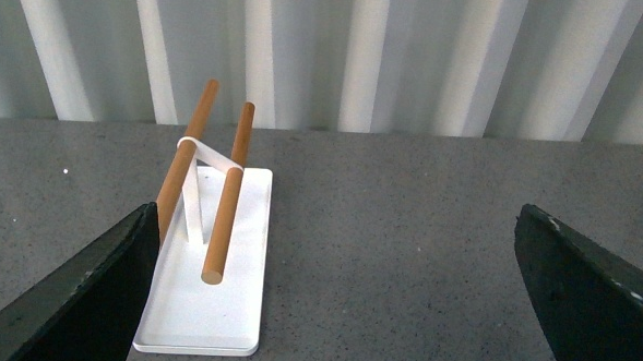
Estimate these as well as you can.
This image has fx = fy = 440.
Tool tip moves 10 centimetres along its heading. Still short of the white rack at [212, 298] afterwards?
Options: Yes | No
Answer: Yes
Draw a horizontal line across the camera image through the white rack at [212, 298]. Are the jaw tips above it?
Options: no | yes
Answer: yes
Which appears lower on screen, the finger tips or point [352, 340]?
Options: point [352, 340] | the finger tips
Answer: point [352, 340]
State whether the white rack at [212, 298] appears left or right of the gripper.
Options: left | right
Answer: left
